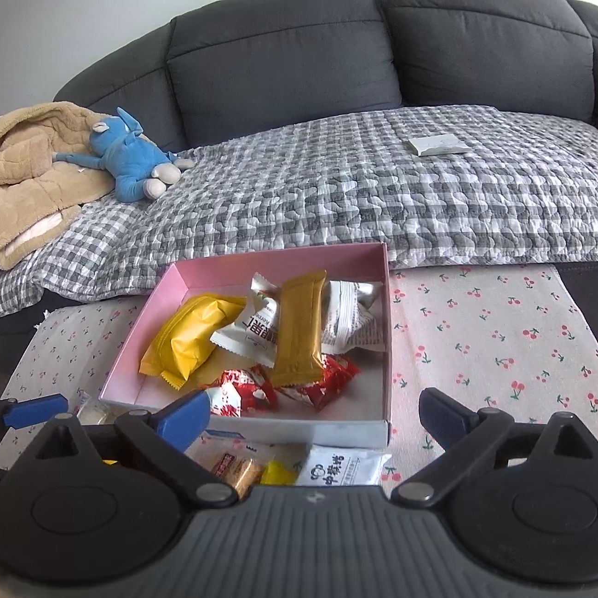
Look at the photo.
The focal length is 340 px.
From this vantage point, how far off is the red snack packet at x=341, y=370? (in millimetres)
263mm
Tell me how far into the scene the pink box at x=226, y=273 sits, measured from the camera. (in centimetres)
38.6cm
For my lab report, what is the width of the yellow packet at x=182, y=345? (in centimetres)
5.1cm
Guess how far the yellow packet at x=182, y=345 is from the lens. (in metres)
0.292m
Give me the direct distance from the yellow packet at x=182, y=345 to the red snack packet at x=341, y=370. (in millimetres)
142mm
